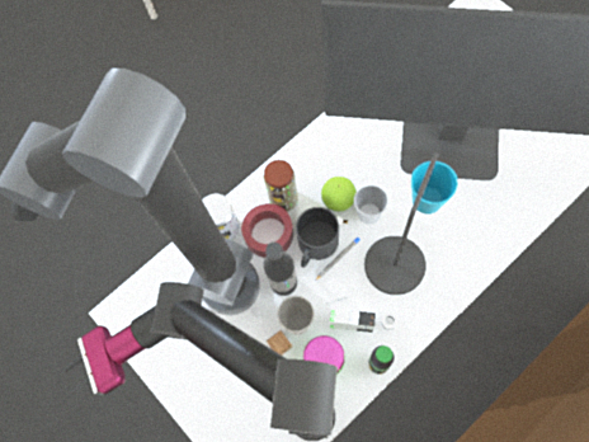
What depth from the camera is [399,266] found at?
127.1cm

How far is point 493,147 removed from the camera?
4.464 ft

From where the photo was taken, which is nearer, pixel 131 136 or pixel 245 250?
pixel 131 136

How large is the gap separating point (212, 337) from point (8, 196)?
0.365 m

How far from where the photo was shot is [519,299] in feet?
7.067

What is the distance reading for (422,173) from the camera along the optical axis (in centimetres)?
106.1

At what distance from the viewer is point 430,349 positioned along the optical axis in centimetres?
210.9

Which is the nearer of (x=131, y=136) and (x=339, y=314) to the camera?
(x=131, y=136)

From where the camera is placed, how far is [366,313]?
1.182 metres

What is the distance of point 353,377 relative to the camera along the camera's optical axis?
1.207m

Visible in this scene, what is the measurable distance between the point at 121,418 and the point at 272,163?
1316 millimetres

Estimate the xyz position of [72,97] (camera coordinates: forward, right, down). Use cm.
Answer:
(258.5, -95.6, -53.3)

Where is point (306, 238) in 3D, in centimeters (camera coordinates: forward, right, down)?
(131.7, 2.6, 3.9)

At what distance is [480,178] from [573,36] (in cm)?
40.7

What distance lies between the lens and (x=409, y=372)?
2.085 m

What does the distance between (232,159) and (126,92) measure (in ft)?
5.897
